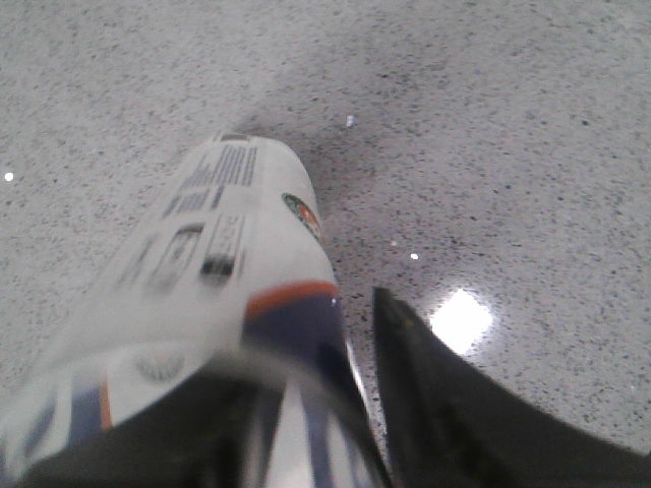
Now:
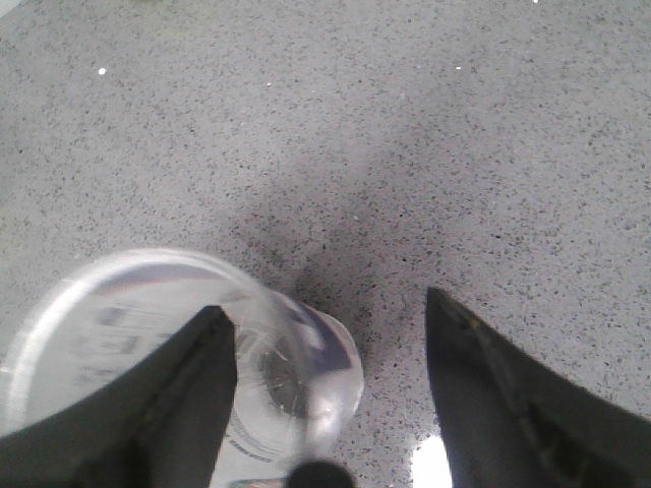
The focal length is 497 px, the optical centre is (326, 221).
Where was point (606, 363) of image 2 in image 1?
[495, 190]
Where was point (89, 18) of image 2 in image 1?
out of view
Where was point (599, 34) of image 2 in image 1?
out of view
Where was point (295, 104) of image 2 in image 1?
out of view
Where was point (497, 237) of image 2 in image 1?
[386, 75]
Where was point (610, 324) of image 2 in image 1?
[499, 152]
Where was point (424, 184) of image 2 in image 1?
[308, 27]
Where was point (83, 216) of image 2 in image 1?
out of view
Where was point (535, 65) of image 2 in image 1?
out of view
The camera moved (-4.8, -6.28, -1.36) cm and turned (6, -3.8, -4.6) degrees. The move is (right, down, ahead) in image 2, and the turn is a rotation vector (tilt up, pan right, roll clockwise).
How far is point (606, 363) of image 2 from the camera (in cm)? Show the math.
Same point in image 1: (495, 190)
Lens distortion: small
With the camera's turn undone = (495, 190) rotated by (-6, 3.8, 4.6) degrees = (533, 257)
Disparity in y = 257 - 363 = -106 px
Pixels from centre = 257 - 221 = 36 px
Depth = (focal length * move down - pixels from centre * move ahead) / disparity = (497 * (-6.28) - 36 * (-1.36)) / (-106) = (-3121.16 - (-48.96)) / (-106) = -3072.2 / (-106) = 29.0 cm
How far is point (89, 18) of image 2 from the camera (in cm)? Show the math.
Same point in image 1: out of view, so can't triangulate
Depth by eye: about 41.0 cm
